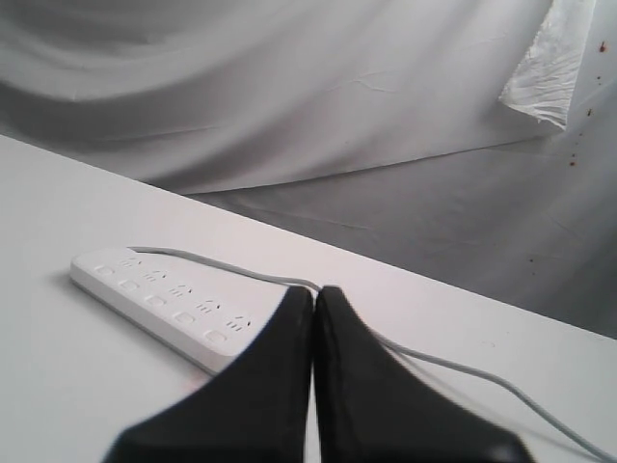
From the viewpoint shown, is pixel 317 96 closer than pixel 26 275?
No

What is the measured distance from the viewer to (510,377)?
51.1 centimetres

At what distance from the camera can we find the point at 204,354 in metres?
0.424

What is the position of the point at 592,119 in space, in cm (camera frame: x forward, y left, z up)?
(113.5, -67.3, 21.8)

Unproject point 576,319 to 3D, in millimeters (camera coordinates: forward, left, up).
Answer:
(1244, -695, -282)

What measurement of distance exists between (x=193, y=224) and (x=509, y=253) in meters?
0.868

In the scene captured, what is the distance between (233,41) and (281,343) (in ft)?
4.382

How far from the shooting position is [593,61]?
110.3cm

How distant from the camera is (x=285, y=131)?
1342mm

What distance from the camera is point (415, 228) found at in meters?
1.300

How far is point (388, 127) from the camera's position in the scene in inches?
49.43

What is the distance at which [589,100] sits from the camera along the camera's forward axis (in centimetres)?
112.7

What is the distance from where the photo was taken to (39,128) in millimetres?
1575

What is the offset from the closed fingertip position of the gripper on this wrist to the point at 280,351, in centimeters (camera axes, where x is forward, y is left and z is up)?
(-3.7, 0.6, 0.9)

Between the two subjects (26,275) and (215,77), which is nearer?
(26,275)

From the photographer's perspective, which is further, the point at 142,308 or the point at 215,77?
the point at 215,77

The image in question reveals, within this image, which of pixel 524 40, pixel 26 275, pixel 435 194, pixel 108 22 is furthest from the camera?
pixel 108 22

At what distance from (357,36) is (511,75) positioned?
388 mm

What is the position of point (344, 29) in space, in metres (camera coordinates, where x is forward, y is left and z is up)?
(1.223, -0.093, 0.465)

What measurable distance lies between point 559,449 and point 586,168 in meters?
0.927

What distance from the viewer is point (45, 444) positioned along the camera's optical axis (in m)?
0.341

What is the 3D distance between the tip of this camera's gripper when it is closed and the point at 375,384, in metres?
0.049

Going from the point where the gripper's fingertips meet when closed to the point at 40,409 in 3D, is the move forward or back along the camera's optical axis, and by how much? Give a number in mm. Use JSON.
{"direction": "forward", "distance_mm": 249}

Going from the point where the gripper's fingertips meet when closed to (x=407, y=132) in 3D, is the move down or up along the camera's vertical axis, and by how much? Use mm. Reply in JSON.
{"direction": "up", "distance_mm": 239}

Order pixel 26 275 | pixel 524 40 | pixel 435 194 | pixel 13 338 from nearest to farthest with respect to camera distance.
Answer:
pixel 13 338
pixel 26 275
pixel 524 40
pixel 435 194

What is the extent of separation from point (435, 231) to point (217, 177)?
0.659 meters

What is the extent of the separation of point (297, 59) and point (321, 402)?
1.260 m
